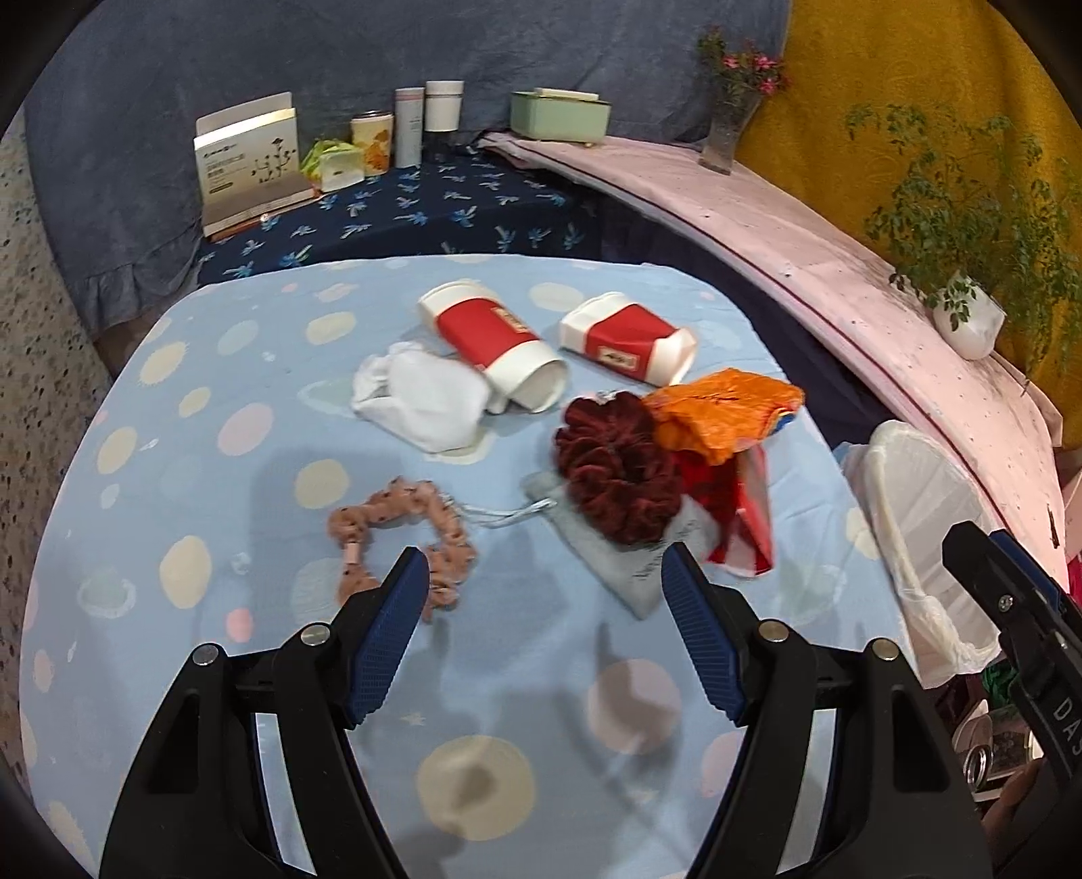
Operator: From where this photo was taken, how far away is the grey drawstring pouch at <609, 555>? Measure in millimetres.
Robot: 208 mm
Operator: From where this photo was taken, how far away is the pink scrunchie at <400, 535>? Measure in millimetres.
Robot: 202 mm
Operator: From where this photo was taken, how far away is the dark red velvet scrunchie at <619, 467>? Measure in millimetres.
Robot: 206 mm
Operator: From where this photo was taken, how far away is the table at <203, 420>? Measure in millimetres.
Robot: 232 mm
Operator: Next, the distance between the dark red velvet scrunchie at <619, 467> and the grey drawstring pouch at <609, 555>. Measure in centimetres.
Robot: 4.6 cm
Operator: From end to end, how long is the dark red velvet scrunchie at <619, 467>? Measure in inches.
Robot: 3.7 in
